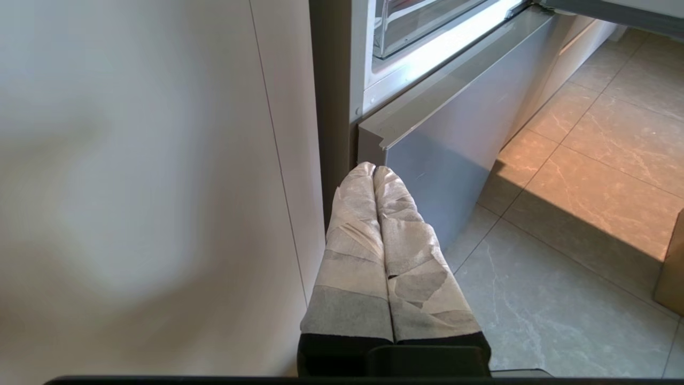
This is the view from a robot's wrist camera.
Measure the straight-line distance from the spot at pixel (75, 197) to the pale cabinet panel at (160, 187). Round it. 7 cm.
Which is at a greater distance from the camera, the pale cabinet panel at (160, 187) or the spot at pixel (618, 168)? The spot at pixel (618, 168).
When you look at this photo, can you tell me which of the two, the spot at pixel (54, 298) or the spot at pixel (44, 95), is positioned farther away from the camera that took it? The spot at pixel (54, 298).
